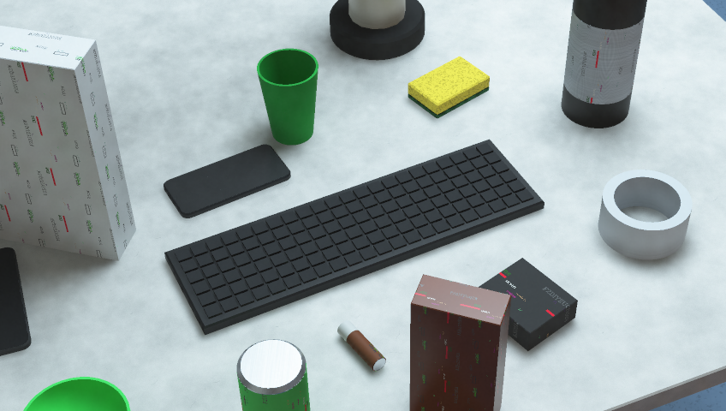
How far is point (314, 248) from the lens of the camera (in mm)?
1409

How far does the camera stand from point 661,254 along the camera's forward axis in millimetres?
1405

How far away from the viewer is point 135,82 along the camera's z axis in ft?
5.47

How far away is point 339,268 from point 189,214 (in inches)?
8.20

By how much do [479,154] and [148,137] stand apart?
0.43 metres

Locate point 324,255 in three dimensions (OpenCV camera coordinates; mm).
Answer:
(-44, 57, 1401)

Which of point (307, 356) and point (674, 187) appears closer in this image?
point (307, 356)

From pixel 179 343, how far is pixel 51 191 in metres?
0.23

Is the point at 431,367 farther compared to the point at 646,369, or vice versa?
the point at 646,369

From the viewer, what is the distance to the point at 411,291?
1.38m

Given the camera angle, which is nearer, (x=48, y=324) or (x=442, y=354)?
(x=442, y=354)

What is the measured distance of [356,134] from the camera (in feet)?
5.18

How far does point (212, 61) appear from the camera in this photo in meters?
1.70

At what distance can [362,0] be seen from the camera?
1.66 m

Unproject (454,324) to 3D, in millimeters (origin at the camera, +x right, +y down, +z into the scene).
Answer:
(85, 111, 1138)

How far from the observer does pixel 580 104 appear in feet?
5.12

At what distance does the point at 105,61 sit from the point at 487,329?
0.81 m
